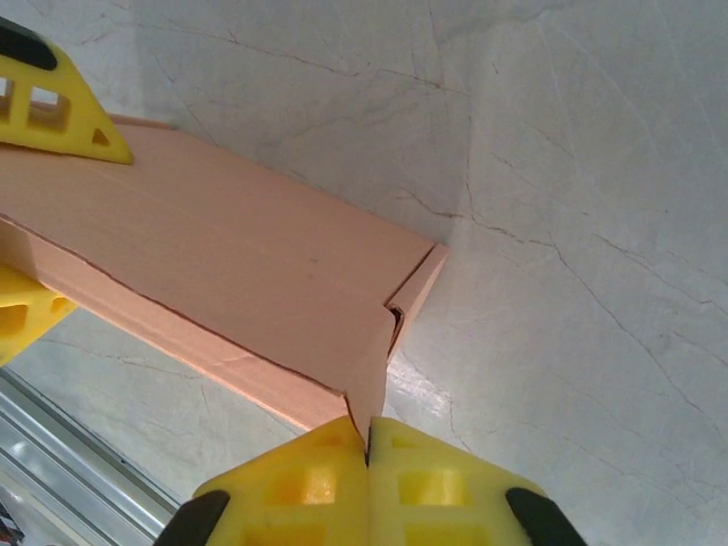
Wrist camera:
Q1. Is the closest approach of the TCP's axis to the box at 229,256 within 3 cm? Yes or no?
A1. No.

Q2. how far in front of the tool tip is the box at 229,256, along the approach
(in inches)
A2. 1.3 in.

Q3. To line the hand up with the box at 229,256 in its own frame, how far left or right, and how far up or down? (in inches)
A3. 1.3 in left; 1.1 in up.

